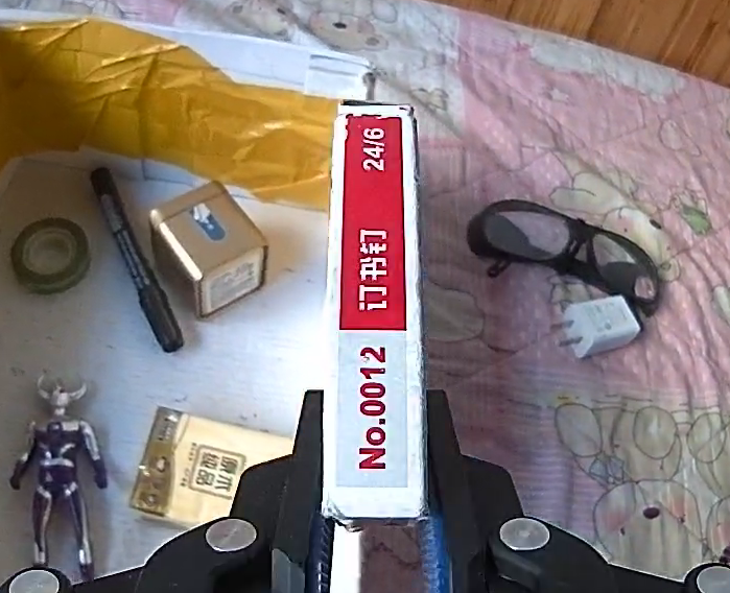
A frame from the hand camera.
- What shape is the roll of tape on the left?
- It is round, like a ring with a hole in the middle.
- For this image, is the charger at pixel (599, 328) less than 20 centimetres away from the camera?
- Nope.
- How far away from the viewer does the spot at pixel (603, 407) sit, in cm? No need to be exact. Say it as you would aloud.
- Thirty-seven centimetres.
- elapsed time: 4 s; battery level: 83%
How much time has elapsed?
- 4 seconds have elapsed.
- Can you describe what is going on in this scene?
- A black gripper is holding up a narrow box with Chinese writing on it. Behind it, several small items lie in a white container on the left, while a couple more rest on a pink patterned cloth on the right.
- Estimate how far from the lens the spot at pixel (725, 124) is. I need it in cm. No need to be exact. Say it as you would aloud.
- Fifty-nine centimetres.
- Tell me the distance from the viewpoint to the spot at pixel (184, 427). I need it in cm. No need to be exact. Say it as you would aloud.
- Twenty-nine centimetres.
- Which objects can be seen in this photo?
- There is a red and white staples box, a roll of tape, a black marker, a gold box, a toy figure, a yellowish packet, black-framed glasses and a white charger.
